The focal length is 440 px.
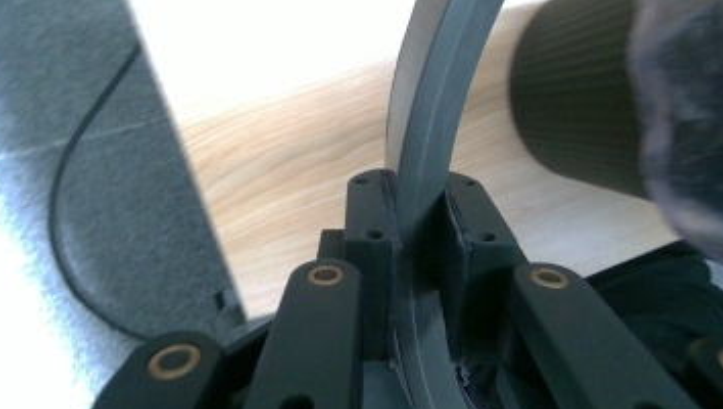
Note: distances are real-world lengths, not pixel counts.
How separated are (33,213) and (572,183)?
1028mm

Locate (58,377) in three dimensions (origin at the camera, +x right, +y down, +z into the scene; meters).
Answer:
(-0.675, 0.384, 1.007)

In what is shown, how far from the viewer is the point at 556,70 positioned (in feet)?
1.164

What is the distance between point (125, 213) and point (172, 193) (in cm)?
10.7

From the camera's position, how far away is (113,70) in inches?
36.14

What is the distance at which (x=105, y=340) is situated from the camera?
39.84 inches

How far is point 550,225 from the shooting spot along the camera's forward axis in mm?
457

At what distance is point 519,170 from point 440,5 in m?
0.388

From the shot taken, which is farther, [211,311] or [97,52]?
[211,311]

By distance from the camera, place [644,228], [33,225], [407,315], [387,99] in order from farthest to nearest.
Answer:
[33,225] > [644,228] > [387,99] > [407,315]

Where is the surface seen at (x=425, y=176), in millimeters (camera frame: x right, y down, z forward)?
(13, -6, 91)

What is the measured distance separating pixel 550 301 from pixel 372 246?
0.030 meters

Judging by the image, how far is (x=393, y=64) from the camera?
1.320 ft

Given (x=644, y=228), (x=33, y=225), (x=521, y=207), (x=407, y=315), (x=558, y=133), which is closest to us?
(x=407, y=315)

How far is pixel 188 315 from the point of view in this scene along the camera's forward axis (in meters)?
1.035

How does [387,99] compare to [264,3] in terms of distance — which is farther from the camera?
[387,99]

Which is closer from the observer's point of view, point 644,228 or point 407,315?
point 407,315

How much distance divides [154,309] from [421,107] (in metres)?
1.081

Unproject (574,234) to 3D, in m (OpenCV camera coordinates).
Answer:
(0.226, 0.031, 0.464)

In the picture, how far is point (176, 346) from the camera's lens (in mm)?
62

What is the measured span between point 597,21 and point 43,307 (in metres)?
1.141

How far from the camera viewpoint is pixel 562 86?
348 mm

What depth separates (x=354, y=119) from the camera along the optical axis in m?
0.406
